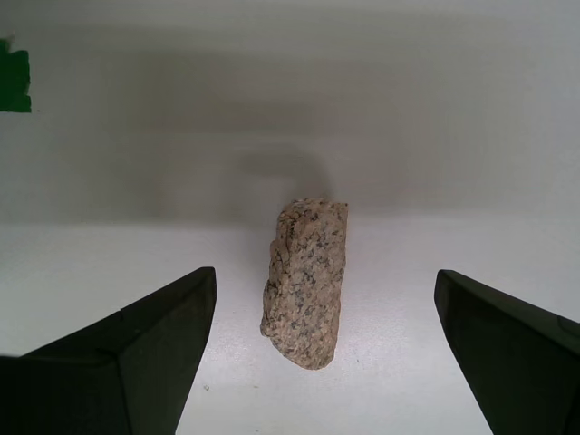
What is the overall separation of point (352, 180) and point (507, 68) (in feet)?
0.28

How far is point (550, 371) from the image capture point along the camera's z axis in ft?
0.21

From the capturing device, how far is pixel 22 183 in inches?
5.46

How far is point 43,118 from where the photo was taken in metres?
0.14

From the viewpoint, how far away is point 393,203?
0.15 meters

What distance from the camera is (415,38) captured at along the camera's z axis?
147mm

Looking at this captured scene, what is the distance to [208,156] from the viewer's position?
0.469 ft

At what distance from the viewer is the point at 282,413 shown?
15.8cm

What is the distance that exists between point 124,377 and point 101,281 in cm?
10.0

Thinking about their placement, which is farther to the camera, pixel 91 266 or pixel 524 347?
pixel 91 266

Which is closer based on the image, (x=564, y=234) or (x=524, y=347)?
(x=524, y=347)

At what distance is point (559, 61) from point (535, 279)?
9.8 centimetres

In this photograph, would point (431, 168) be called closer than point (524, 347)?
No

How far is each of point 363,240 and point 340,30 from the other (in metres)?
0.09

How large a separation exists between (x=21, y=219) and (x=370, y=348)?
0.512 ft

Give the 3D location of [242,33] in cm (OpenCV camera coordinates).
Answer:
(-2.3, -7.4, 14.0)

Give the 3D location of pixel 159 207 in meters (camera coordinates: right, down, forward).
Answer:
(-0.057, -0.005, 0.144)

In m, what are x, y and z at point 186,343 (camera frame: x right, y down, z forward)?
(-0.027, 0.030, 0.084)

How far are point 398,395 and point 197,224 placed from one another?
0.12 m

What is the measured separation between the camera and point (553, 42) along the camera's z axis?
15.3cm

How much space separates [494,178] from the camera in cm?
15.7
